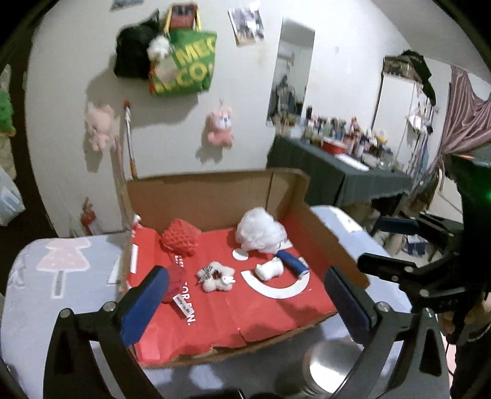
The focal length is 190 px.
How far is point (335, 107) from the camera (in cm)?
129.5
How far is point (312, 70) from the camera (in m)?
1.033
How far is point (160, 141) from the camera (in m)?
0.999
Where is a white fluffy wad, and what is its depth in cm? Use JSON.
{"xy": [261, 232], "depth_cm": 34.1}
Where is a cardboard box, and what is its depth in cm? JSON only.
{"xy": [215, 193], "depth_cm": 35.2}
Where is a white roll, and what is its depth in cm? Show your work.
Position in the image: (270, 269)
Edge pixels: (256, 275), (282, 263)
Size in pixels = √((282 - 256)² + (275 - 263)²) = 29 px
Physical size ≈ 5.0 cm
Distance = focal length × physical size / size in pixels = 190 × 5.0 / 29 = 32.8 cm
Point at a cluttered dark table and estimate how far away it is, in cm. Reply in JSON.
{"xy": [338, 172], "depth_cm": 81.8}
